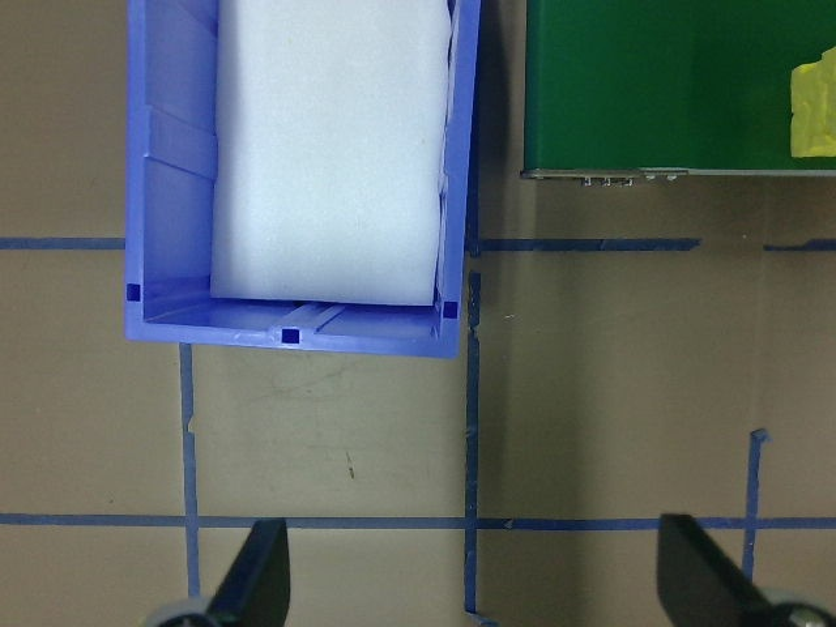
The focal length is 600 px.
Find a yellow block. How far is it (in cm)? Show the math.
Position in the image: (814, 79)
Edge pixels: (813, 63), (813, 156)
Apparent size = 156 - 63 = 93 px
Actual size: about 6.0 cm
Distance from the camera = focal length * actual size / apparent size = 600 * 6.0 / 93 = 38.7 cm
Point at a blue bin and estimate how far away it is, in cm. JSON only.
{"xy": [173, 33], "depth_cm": 39.0}
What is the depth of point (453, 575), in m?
0.530
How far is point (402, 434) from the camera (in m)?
0.516
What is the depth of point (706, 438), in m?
0.510
